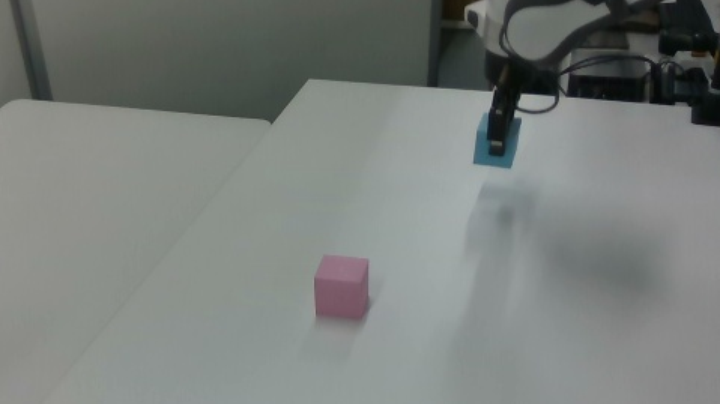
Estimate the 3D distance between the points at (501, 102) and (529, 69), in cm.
6.1
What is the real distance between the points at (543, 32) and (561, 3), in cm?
3.9
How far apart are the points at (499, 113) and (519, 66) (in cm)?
7.0
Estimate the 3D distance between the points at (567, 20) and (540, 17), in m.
0.033
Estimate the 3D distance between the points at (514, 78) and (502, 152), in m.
0.135
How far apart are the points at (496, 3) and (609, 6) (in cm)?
21.6
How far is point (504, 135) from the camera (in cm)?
136.4
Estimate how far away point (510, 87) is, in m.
1.329
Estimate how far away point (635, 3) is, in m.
1.038
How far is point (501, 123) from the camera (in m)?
1.346
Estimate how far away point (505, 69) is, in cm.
131.0
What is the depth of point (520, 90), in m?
1.378
